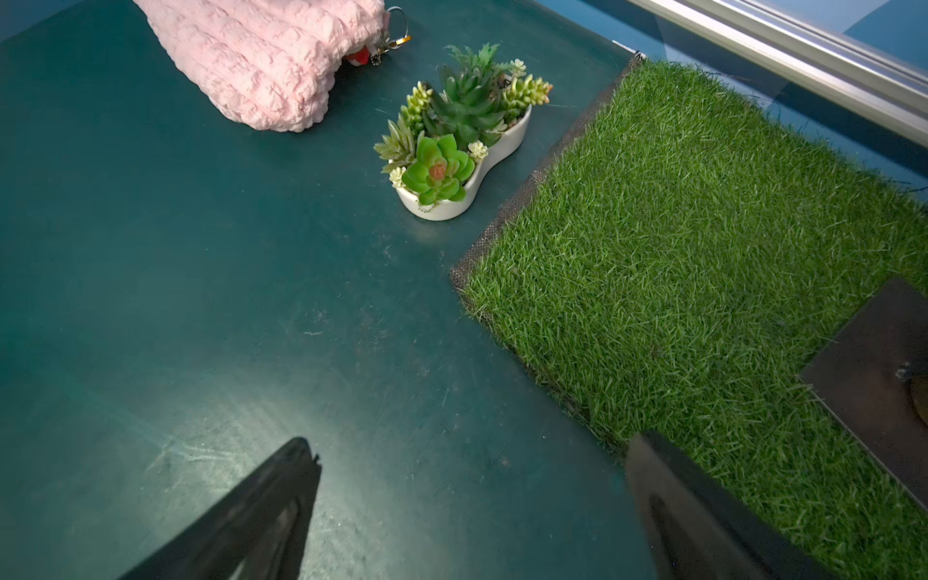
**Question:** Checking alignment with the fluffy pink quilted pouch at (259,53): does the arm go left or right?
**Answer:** Left, judging by the image.

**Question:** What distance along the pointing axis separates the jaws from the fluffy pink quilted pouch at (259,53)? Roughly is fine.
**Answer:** Approximately 29 centimeters.

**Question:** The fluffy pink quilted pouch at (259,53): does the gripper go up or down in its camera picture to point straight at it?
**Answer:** Shift up, then it points at the fluffy pink quilted pouch at (259,53).

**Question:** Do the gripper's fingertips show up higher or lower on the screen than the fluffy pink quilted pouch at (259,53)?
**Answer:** The gripper's fingertips are lower in the photo.

